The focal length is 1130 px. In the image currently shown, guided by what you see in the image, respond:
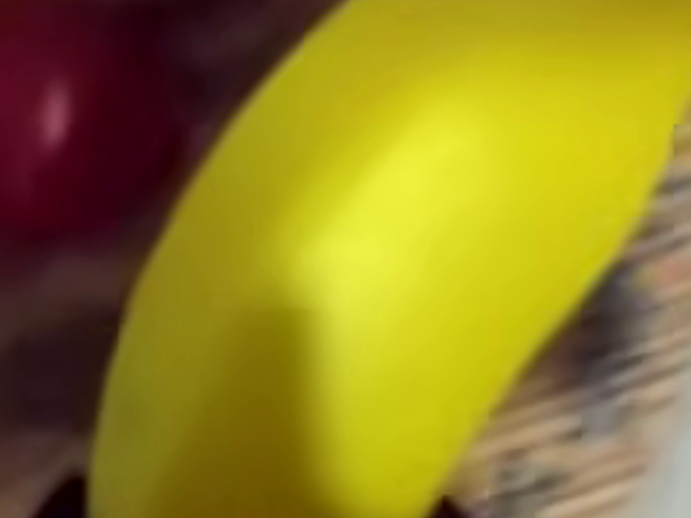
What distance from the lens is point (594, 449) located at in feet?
0.74

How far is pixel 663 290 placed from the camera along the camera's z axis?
0.721ft

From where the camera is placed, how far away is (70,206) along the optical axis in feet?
0.62

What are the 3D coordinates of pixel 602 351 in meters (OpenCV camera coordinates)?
(0.052, 0.018, 0.223)

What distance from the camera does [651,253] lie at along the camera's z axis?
0.717ft

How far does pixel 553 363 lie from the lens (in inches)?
8.80

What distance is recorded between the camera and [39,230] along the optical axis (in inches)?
7.58

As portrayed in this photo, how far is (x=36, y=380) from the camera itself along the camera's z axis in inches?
9.00

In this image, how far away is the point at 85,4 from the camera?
18.6cm

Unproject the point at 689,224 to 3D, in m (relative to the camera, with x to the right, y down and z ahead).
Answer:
(0.069, -0.007, 0.217)

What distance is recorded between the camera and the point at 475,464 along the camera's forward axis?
0.747 ft

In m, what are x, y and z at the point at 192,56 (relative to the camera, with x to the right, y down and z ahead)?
(-0.030, -0.040, 0.216)
